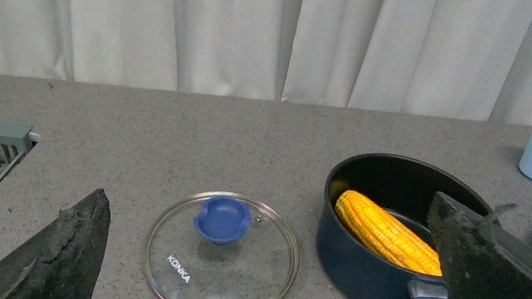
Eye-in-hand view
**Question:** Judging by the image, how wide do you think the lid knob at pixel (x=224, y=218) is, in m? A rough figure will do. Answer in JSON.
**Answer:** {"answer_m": 0.05}

